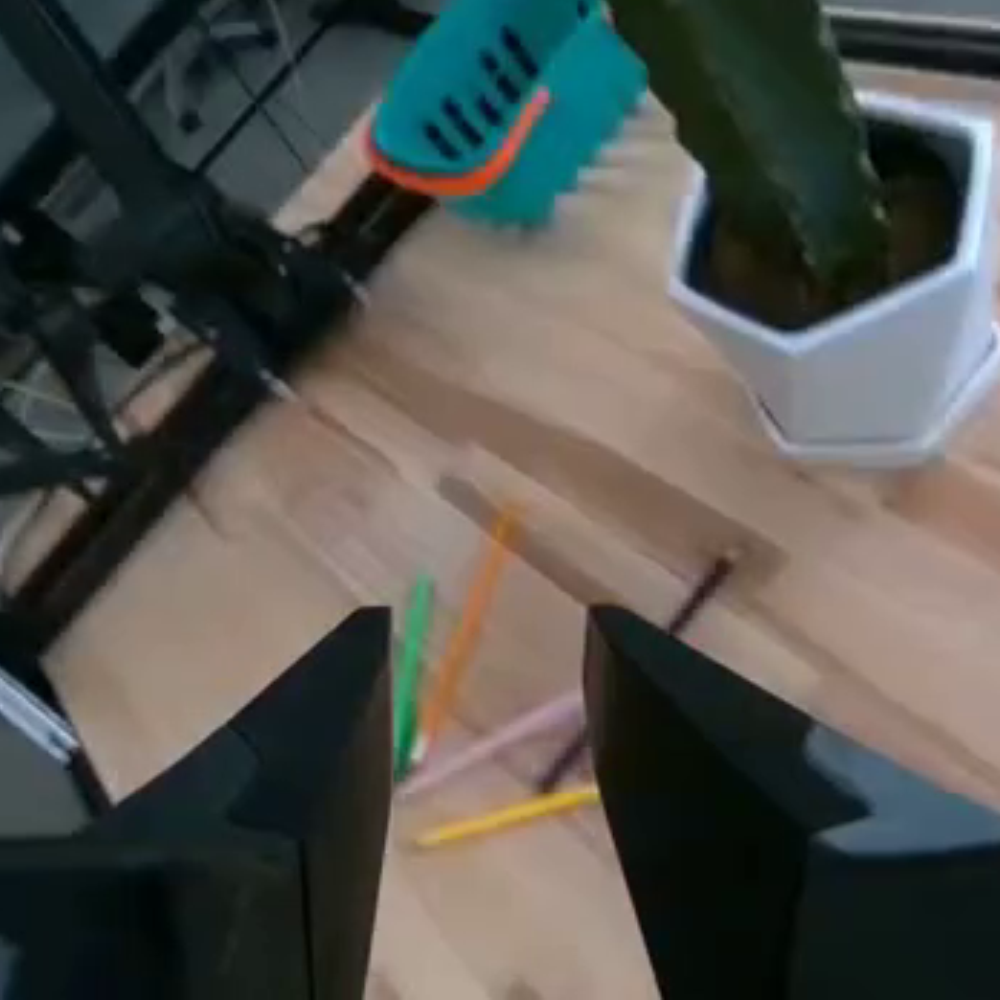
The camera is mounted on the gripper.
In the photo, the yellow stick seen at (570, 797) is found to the right of the gripper.
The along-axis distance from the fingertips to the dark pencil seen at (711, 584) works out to 35.4 centimeters.
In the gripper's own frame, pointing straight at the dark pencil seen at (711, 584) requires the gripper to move down.
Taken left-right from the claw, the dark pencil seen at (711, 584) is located 15.1 centimeters right.
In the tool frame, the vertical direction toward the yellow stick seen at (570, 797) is down.
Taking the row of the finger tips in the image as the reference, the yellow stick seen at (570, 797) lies below it.
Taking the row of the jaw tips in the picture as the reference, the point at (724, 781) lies below it.
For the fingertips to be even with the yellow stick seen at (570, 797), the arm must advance 29.9 centimeters.
